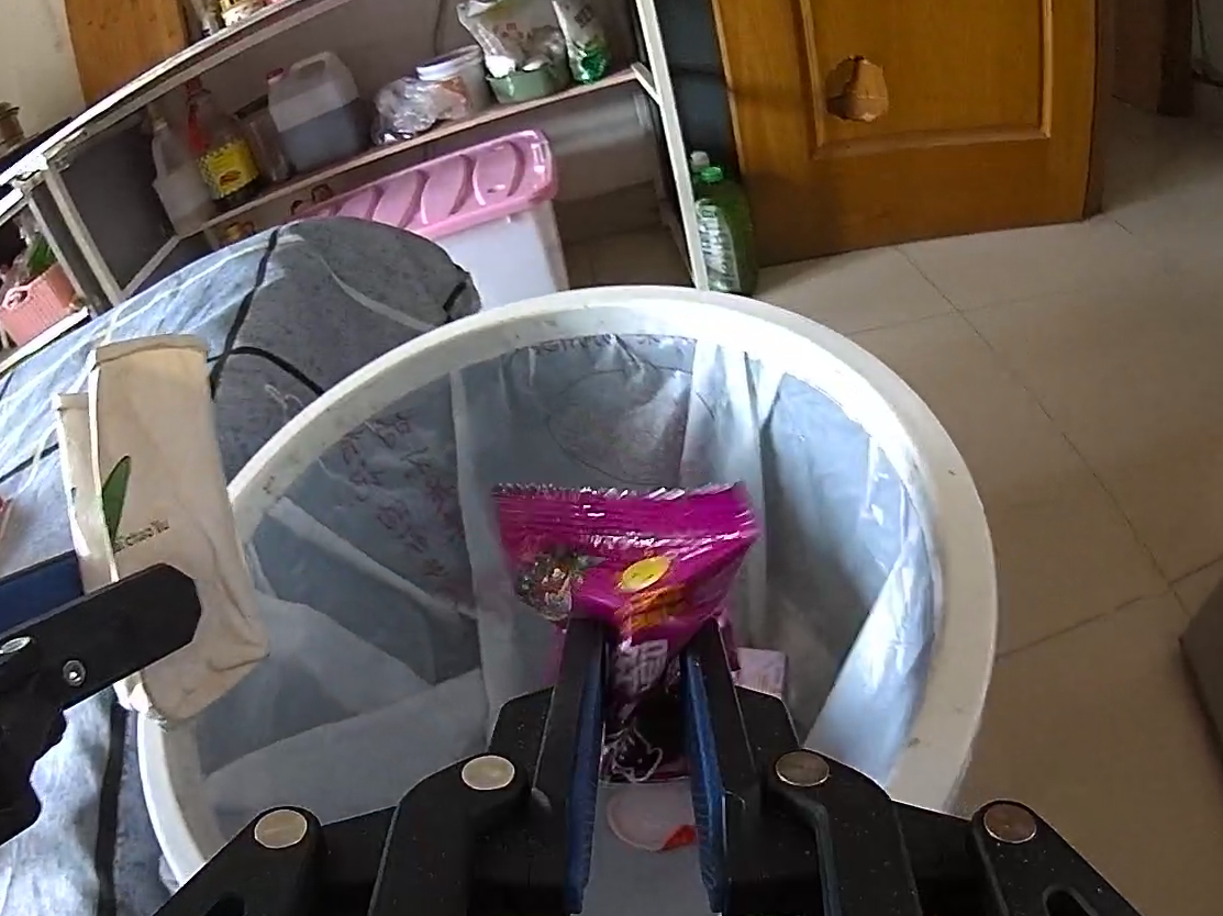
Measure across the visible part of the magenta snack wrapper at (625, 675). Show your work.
True size ≈ 5.2 cm
Edge pixels: (625, 491), (625, 779)
Size in pixels = 779 - 491 = 288 px
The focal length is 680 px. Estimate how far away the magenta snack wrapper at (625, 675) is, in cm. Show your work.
Distance from the camera = focal length · true size / size in pixels = 680 · 5.2 / 288 = 12.3 cm
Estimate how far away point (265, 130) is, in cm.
104.5
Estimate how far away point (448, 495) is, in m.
0.28
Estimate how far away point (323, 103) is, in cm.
101.4
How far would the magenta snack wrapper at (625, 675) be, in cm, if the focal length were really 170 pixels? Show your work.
Distance from the camera = focal length · true size / size in pixels = 170 · 5.2 / 288 = 3.1 cm
